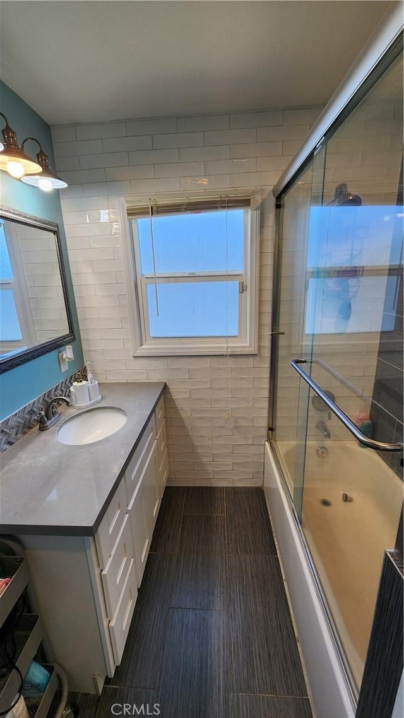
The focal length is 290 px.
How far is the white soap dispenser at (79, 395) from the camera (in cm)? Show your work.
Edge pixels: (79, 382), (79, 407)
Real size ≈ 14.9 cm
Apparent size = 407 - 382 = 25 px
Distance = focal length · real size / apparent size = 290 · 14.9 / 25 = 172.8 cm
